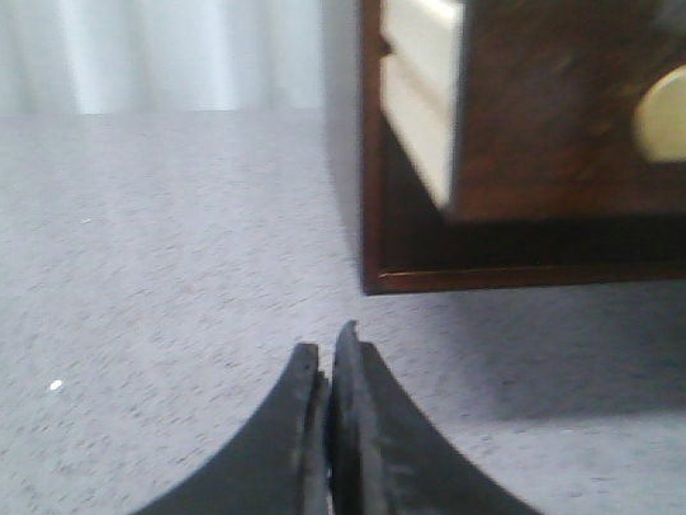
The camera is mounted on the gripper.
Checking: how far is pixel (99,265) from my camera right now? Around 16.1 inches
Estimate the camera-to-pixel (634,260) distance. Around 14.9 inches
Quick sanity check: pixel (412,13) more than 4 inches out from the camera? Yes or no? Yes
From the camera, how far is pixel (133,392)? Around 11.7 inches
